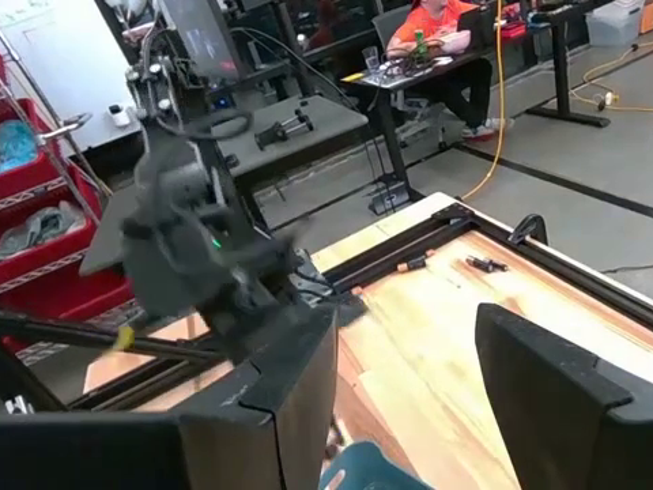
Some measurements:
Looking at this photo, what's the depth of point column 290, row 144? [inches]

44.9in.

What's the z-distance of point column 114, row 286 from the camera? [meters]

2.389m.

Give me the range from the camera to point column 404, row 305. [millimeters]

679mm.

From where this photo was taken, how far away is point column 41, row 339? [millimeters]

620mm.

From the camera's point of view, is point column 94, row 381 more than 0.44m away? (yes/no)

Yes.

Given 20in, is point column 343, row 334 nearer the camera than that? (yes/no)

No.

